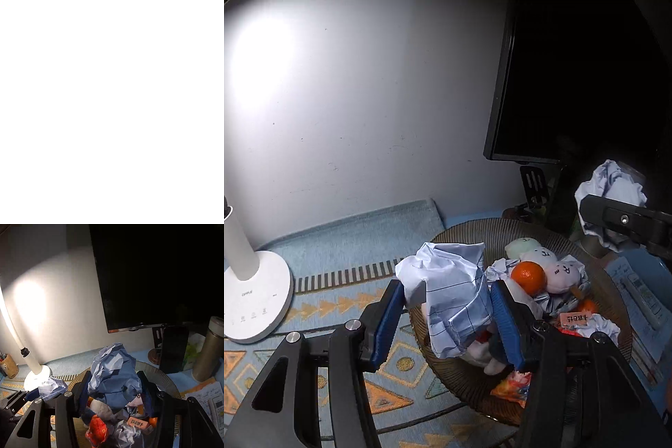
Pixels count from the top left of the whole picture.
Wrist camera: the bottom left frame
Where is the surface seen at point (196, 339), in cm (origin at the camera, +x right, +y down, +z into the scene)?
(27.8, 0.3, 27.0)

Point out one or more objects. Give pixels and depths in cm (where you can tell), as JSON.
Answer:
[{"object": "thermos", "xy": [210, 347]}, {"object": "red snack packet", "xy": [96, 431], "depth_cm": 12.5}, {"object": "dark monitor", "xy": [147, 284], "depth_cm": 18.9}, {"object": "pen cup", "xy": [8, 365]}]

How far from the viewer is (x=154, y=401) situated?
0.206 feet

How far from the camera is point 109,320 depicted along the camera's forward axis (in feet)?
0.79

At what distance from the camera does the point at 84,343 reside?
39.3 centimetres

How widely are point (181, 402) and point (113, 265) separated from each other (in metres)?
0.23

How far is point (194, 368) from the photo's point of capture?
0.26 meters

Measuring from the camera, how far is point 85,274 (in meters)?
0.28

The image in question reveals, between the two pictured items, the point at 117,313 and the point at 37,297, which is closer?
the point at 117,313

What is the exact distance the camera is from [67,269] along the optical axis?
26.2 centimetres

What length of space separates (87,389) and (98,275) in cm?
20.0

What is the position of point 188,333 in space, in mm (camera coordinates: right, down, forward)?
(205, -10, 234)

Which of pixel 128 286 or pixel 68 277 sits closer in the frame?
pixel 128 286

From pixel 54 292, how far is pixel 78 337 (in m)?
0.18

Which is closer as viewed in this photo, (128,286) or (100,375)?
(100,375)

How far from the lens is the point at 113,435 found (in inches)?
5.01

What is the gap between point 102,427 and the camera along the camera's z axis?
0.13 meters

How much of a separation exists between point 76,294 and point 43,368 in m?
0.34
